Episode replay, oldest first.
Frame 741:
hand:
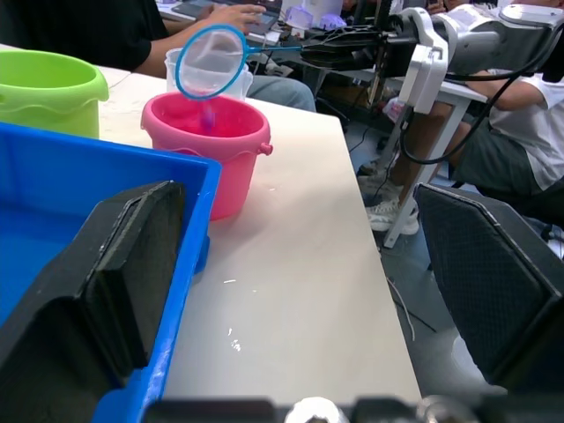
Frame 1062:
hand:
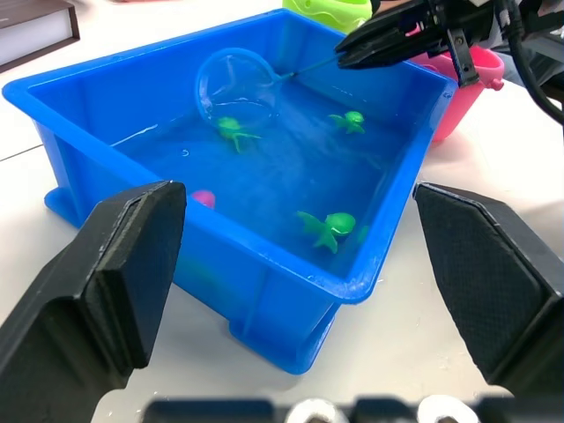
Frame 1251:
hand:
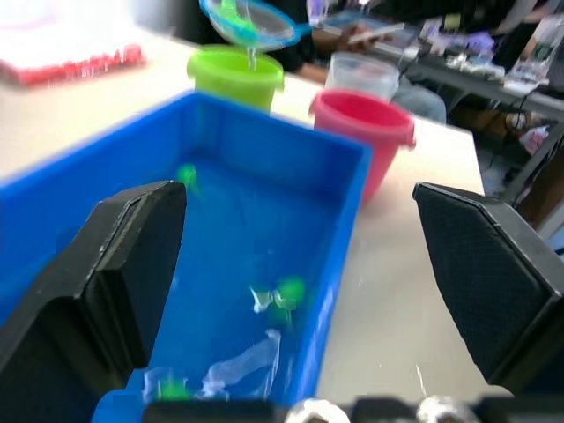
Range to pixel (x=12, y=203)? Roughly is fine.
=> About 189 millimetres from the camera.
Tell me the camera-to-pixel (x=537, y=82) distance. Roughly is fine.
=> Somewhere near 1176 millimetres.
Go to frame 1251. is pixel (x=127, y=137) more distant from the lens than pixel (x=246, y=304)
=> yes
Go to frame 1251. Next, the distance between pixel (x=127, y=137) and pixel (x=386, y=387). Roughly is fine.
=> They're about 251 millimetres apart.
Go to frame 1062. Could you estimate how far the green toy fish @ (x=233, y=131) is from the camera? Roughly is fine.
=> It's 290 millimetres away.
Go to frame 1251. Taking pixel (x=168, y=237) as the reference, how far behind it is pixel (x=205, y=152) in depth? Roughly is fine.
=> Something like 290 millimetres.
